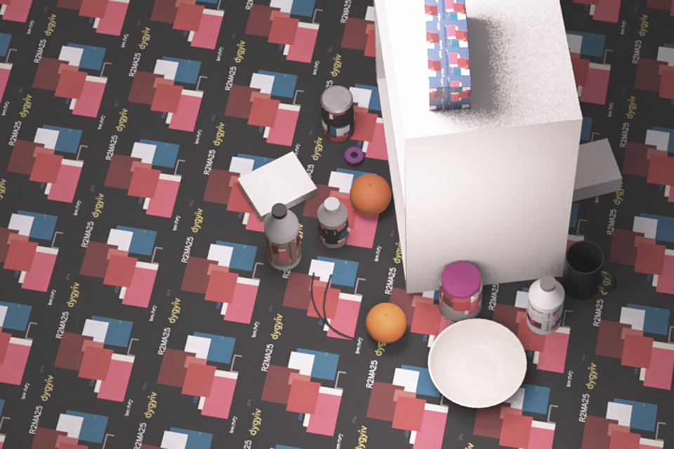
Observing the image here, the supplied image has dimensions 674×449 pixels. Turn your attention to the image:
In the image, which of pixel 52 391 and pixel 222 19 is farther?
pixel 222 19

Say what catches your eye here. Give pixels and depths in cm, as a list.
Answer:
- bottle (282, 238): 421.8 cm

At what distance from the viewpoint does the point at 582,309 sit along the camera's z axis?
4270 mm

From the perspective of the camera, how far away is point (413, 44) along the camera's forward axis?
152.50 inches

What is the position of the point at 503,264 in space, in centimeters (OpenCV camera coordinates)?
(32.6, 7.9, 423.6)

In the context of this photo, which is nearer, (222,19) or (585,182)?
(585,182)

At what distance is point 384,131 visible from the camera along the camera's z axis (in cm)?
447.7

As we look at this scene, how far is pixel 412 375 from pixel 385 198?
0.37 metres

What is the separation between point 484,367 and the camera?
13.816 ft

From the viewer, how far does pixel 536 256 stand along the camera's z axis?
13.846 ft

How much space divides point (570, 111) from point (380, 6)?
2.015 feet

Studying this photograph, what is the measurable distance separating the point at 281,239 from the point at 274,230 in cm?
2.4

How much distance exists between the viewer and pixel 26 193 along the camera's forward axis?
14.560 feet

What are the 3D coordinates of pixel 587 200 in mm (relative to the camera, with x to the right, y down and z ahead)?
(508, -49, 4388)

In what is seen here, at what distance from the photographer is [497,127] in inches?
148.96

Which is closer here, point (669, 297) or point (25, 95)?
point (669, 297)

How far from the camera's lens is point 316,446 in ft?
13.60

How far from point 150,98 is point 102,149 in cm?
15.6
